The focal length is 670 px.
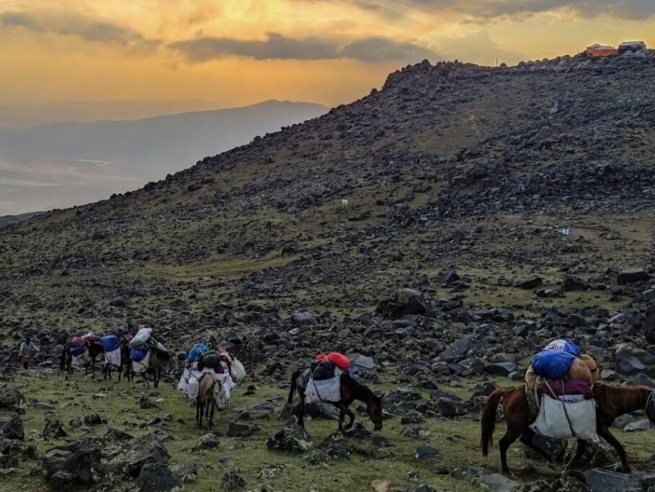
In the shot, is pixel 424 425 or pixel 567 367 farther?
pixel 424 425

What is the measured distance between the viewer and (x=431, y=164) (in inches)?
1976

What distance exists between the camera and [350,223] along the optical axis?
134ft

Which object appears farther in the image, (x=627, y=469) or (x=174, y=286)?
(x=174, y=286)

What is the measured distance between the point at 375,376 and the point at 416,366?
1160 mm

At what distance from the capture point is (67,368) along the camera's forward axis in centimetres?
1845

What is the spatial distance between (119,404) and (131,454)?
5.06 m

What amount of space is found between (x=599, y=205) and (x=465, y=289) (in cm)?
1398

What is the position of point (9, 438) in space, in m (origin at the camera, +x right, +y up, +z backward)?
(-4.36, -2.64, -9.18)

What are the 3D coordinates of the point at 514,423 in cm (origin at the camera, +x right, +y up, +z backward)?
(246, -233, -874)

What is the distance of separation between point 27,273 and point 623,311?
115ft

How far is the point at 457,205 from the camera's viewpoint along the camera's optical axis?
38487 millimetres

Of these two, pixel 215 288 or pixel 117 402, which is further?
pixel 215 288

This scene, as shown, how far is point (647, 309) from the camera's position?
51.9 ft

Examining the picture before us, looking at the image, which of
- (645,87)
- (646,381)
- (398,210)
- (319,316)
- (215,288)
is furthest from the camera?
(645,87)

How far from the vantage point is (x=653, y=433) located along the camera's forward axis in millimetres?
9849

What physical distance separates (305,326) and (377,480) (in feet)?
39.2

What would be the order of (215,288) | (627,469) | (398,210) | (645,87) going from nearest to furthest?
(627,469) < (215,288) < (398,210) < (645,87)

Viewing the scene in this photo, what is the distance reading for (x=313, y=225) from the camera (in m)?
42.0

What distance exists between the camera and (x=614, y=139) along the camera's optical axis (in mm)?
42127

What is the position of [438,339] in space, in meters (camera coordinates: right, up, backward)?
(2.89, -2.43, -17.30)

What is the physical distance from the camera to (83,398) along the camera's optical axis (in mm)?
13912

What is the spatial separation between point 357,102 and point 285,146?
15.8m
